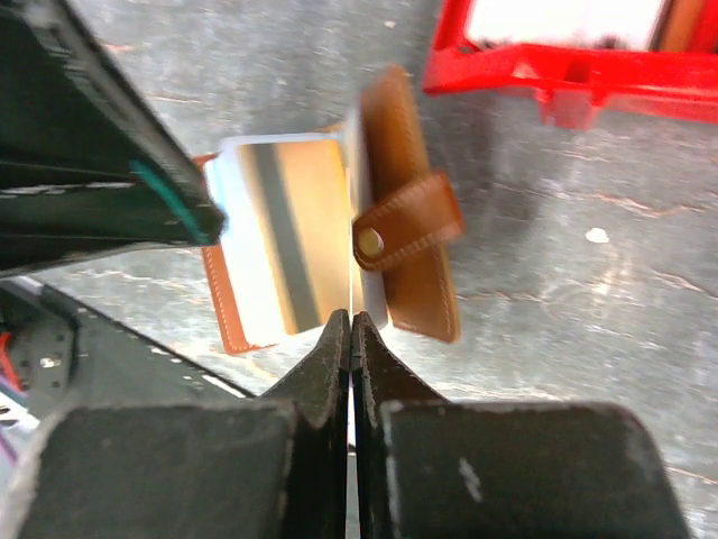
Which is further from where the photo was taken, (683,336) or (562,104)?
(683,336)

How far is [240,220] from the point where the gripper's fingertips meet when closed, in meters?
0.074

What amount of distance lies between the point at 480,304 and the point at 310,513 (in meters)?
0.172

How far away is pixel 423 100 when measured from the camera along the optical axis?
207 mm

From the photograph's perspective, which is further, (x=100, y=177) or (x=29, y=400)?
(x=29, y=400)

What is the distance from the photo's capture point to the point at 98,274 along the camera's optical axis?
12.40 inches

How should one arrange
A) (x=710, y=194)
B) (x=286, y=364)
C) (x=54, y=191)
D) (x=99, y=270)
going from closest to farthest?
(x=54, y=191)
(x=710, y=194)
(x=286, y=364)
(x=99, y=270)

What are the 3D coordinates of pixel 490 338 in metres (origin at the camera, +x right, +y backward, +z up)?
(0.064, -0.211, -0.032)

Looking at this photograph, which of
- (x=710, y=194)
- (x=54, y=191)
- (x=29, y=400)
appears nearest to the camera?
(x=54, y=191)

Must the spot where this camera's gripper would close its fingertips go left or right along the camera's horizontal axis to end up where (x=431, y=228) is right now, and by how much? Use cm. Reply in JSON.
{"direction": "right", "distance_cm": 2.6}

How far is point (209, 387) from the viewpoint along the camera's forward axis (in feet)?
0.942

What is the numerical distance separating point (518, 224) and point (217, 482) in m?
0.191

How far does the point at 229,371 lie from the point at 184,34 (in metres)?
0.205

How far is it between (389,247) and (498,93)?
9.7 centimetres

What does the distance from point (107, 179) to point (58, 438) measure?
10.3cm

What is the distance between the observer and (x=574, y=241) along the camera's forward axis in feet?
0.626

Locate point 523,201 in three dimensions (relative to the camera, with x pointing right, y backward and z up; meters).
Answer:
(0.075, -0.197, 0.031)

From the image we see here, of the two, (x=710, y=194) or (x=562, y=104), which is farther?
(x=710, y=194)

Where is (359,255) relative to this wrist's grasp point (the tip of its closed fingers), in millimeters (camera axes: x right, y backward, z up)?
(3, -9, 23)

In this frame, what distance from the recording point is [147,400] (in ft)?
1.016

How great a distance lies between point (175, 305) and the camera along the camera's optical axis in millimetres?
290

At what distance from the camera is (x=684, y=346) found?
18.0 cm

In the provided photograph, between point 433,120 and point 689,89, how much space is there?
115 millimetres

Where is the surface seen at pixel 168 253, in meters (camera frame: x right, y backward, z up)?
(-0.123, -0.285, 0.012)

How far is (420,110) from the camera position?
0.209 meters

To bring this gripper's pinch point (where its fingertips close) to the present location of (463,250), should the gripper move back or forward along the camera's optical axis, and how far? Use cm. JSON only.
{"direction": "forward", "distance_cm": 6.1}

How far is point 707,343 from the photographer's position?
0.580 ft
